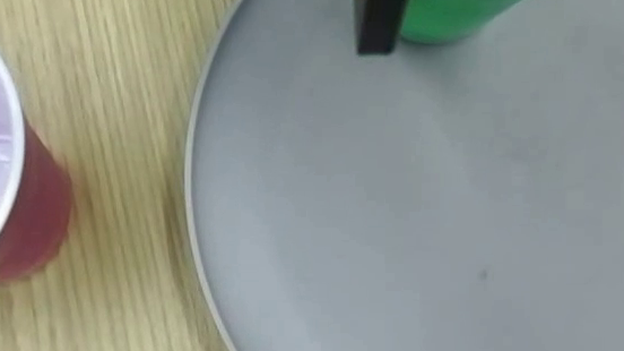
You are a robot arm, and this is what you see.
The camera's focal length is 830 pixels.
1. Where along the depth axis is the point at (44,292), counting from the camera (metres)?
0.316 m
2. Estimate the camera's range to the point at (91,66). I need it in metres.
0.331 m
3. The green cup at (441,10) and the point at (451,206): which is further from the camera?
the point at (451,206)
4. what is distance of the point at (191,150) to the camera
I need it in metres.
0.312 m
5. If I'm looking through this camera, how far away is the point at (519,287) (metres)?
0.321 m
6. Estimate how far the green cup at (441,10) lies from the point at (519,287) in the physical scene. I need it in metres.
0.111 m
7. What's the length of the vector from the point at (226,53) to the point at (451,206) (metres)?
0.107 m
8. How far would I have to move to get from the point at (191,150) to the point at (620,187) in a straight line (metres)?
0.167 m
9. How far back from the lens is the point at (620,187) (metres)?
0.328 m
